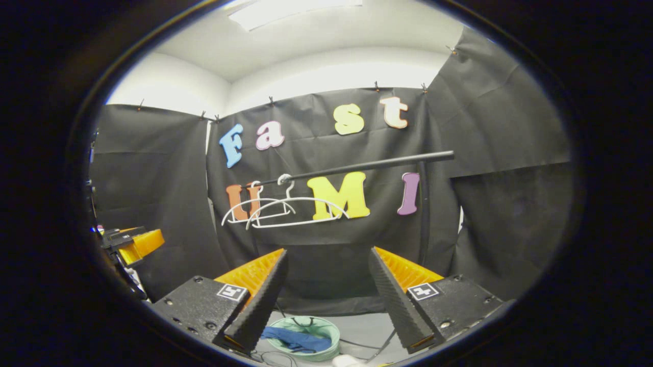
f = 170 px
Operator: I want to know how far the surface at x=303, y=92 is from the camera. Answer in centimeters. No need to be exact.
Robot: 122
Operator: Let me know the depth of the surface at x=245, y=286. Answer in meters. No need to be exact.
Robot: 0.08
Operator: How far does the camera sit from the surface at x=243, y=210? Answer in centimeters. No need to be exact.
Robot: 98
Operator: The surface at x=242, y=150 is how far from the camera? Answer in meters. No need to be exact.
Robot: 1.04
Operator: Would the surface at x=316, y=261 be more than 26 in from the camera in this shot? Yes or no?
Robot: yes
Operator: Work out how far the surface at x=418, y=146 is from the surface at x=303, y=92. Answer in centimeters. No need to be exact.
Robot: 107
